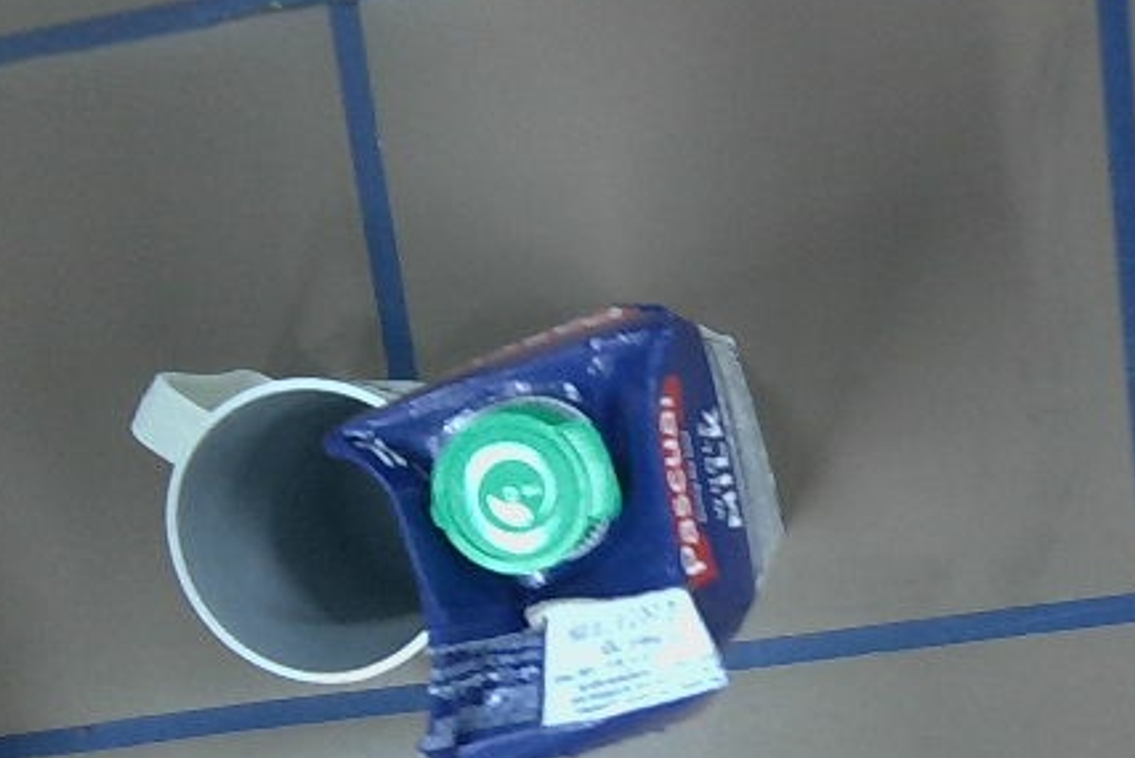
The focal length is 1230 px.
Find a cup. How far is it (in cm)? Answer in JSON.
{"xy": [285, 533], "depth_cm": 38.4}
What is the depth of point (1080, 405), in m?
0.40
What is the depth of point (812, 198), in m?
0.40
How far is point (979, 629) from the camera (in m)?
0.42
